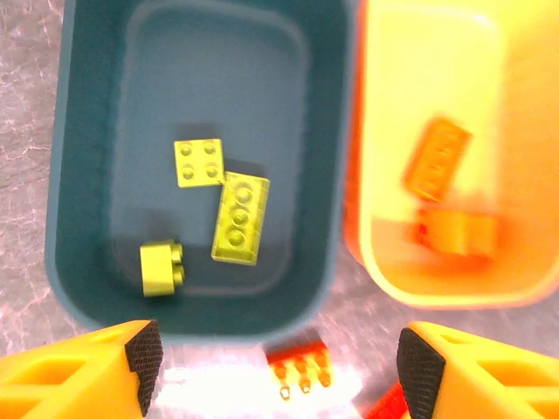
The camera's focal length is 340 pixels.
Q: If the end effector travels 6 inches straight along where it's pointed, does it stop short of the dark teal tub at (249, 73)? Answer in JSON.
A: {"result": true}
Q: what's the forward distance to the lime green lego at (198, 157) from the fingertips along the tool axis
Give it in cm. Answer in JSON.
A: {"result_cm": 16.0}
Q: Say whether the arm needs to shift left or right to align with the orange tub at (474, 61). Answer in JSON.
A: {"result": "right"}
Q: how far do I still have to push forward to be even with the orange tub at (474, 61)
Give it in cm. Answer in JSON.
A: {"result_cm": 25.1}
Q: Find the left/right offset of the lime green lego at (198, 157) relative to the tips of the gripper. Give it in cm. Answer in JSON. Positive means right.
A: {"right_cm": -5.7}
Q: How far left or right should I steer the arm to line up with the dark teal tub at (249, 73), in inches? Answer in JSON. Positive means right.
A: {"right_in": -1.0}
